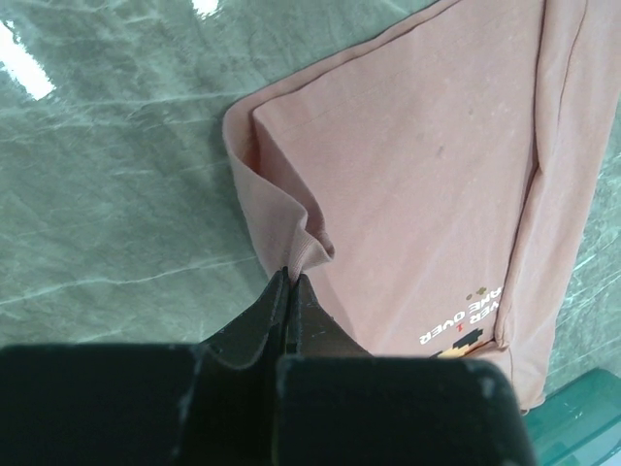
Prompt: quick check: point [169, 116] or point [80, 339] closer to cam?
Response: Point [169, 116] is the nearer one.

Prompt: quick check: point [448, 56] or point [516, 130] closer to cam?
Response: Point [448, 56] is the nearer one.

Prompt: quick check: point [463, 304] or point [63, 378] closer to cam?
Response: Point [63, 378] is the nearer one.

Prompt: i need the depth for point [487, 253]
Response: 35.5 centimeters from the camera.

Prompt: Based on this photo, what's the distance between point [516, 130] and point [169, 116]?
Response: Best guess: 24.9 centimeters.

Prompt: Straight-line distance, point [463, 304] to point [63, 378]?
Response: Around 39.9 centimeters, point to point.

